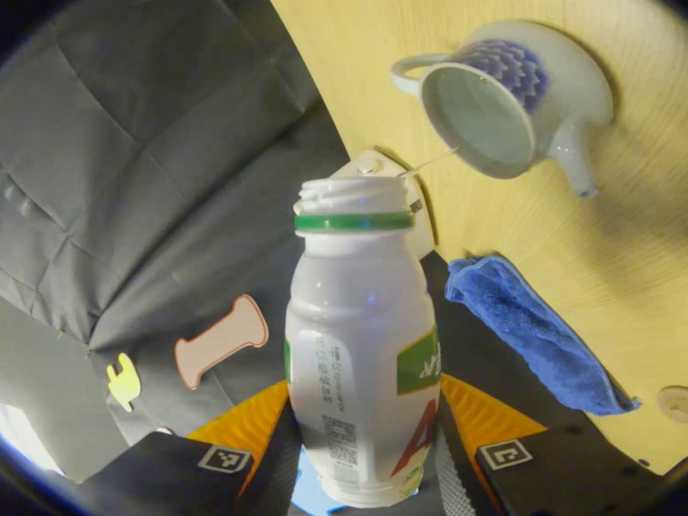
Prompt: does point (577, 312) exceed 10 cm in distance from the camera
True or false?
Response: True

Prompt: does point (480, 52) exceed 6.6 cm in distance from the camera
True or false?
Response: True

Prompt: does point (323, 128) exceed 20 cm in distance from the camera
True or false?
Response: True

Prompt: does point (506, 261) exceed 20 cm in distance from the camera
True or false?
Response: True

